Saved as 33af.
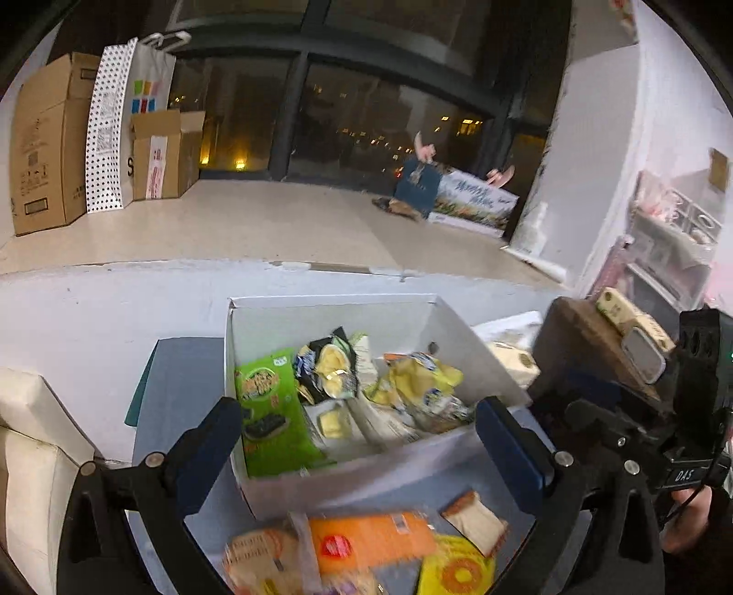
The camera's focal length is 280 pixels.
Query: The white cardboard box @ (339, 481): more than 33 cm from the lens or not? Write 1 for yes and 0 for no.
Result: 0
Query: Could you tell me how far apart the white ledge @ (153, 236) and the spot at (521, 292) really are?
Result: About 70.3 cm.
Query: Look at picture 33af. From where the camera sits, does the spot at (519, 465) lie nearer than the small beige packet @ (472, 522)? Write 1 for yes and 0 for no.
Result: 1
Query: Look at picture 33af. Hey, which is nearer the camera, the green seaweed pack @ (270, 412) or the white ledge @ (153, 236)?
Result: The green seaweed pack.
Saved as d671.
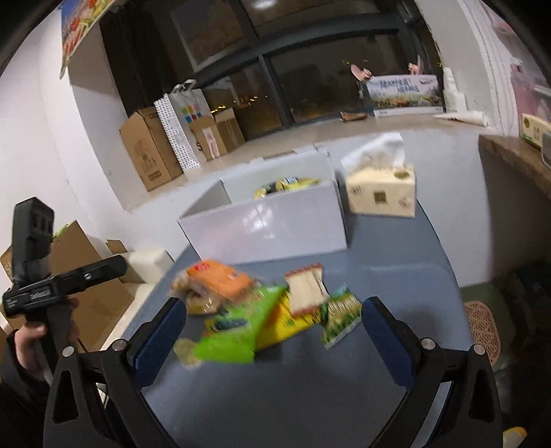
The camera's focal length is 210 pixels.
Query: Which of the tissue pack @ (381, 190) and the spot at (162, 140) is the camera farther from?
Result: The spot at (162, 140).
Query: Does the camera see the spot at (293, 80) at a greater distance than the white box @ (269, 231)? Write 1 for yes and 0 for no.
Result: 1
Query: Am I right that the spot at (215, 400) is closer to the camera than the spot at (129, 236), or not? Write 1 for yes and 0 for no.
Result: 1
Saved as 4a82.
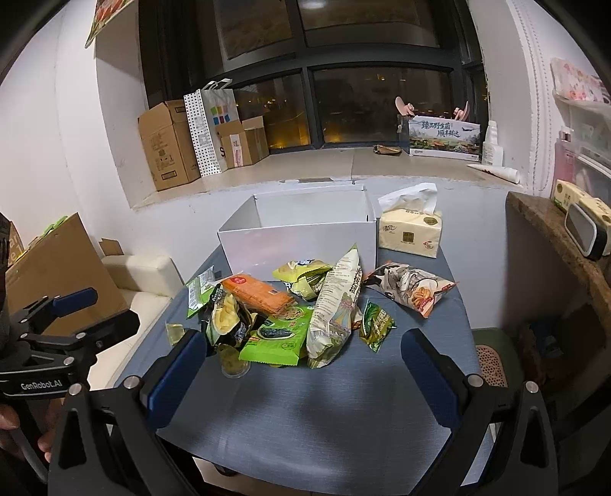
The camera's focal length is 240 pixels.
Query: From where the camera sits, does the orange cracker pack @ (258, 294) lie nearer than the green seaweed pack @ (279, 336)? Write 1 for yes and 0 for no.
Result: 0
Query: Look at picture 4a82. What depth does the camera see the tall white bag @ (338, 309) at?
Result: About 30.5 cm.
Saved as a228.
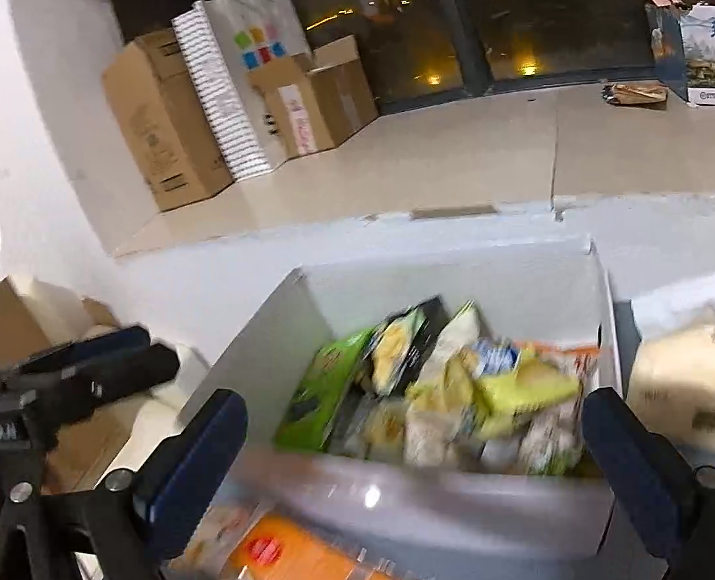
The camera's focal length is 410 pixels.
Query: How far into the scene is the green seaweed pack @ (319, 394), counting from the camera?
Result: About 36.0 cm.
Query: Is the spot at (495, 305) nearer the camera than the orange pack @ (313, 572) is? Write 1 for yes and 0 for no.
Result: 0
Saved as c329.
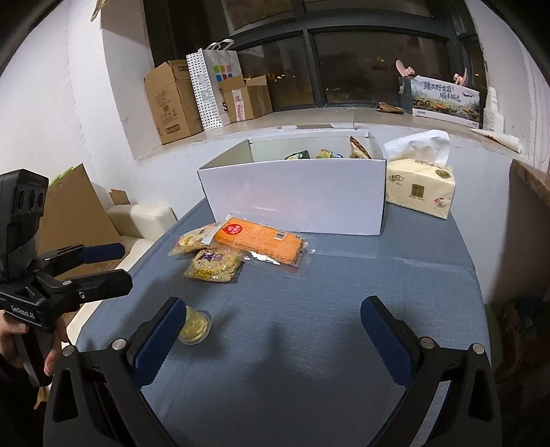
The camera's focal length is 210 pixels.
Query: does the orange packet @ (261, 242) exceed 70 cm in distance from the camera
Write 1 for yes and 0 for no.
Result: 0
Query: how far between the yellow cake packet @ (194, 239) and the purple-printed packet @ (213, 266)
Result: About 6.3 cm.
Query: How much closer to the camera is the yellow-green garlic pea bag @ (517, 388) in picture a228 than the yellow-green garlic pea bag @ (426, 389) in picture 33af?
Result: 6.1 cm.
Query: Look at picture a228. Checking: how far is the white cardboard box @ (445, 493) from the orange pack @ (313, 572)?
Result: About 13.7 cm.
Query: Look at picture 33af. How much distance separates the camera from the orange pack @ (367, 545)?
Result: About 18.5 cm.
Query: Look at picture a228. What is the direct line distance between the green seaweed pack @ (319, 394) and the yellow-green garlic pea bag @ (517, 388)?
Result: About 18.9 cm.
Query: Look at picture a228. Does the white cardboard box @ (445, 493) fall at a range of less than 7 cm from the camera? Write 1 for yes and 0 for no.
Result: 0
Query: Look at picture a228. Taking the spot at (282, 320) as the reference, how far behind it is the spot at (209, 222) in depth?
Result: About 27.8 cm.
